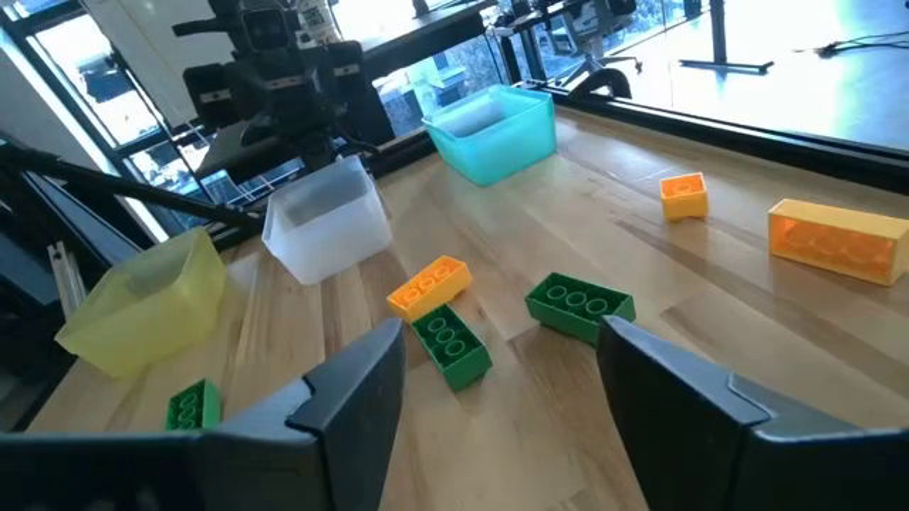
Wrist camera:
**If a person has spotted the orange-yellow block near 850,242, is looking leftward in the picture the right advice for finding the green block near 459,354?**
yes

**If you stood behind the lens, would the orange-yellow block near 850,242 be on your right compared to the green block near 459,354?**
yes

